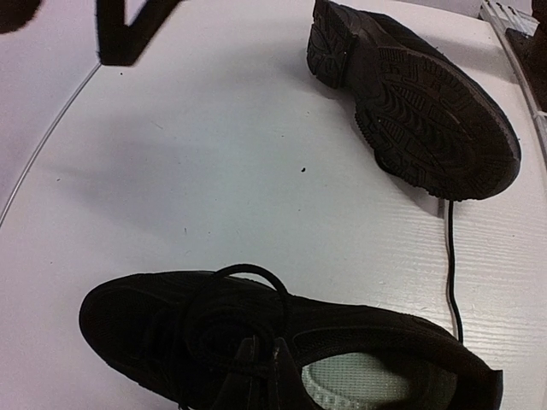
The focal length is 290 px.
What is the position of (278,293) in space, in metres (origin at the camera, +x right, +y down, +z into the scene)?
(0.007, 0.058, 0.175)

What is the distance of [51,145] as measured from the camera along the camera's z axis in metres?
0.371

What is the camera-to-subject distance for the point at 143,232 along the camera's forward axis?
0.883 feet

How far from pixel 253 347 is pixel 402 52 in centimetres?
21.8

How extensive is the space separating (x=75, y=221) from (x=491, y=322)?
43.3 centimetres

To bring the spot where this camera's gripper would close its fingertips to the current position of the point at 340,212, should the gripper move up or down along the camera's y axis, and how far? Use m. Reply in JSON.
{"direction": "up", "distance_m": 0.041}

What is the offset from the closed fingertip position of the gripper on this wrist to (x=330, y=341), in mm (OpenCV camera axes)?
(29, 12, 26)

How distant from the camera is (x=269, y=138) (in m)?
0.295

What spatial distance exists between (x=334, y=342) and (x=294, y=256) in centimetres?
11.8

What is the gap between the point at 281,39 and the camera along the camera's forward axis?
0.380 metres

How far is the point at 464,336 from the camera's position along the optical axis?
6.99 inches

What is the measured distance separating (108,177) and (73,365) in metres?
0.216

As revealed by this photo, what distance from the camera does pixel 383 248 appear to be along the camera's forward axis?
0.225 m

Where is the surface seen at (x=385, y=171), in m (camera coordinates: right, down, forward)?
(0.111, -0.027, 0.257)

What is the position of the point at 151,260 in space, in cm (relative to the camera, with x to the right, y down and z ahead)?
(-10.7, 5.7, 25.4)

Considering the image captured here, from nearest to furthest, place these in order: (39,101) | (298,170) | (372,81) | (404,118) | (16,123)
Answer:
(404,118)
(372,81)
(298,170)
(16,123)
(39,101)

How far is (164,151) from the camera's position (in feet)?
1.026

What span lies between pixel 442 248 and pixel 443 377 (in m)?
0.123

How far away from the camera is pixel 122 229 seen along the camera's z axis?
0.275m

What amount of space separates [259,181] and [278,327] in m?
0.165

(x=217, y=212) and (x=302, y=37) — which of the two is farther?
(x=302, y=37)

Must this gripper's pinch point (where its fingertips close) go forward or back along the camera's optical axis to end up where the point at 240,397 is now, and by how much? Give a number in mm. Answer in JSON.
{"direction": "back", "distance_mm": 35}

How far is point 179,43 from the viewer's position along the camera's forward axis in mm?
425

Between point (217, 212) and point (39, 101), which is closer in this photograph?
point (217, 212)

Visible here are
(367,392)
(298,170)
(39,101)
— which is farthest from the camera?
(39,101)

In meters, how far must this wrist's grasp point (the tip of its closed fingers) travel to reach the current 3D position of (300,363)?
0.027

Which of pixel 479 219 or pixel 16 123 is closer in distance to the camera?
pixel 479 219
